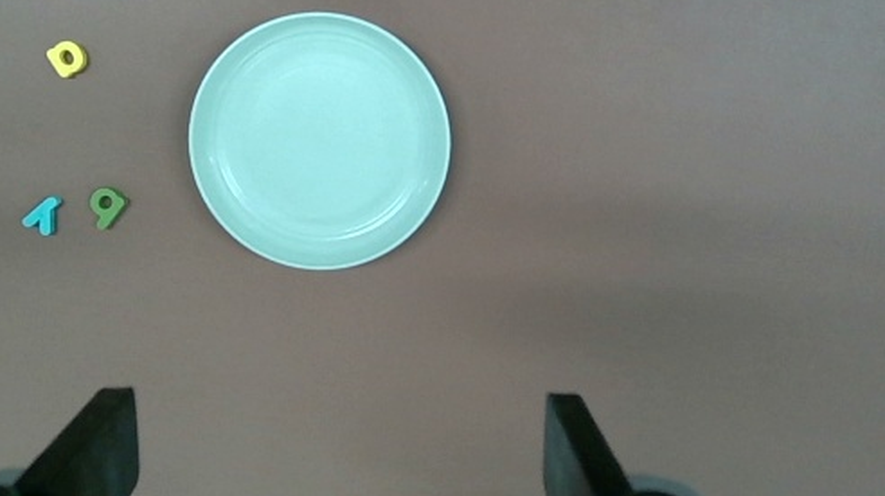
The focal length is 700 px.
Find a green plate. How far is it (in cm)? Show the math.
Pixel: (319, 126)
Endpoints: (189, 141), (450, 141)
Apparent size = 450 - 189 = 261 px
True size ≈ 19.9 cm
Depth = focal length × true size / apparent size = 700 × 19.9 / 261 = 53.4 cm
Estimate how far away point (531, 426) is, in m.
0.60
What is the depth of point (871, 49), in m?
0.55
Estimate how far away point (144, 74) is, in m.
0.55
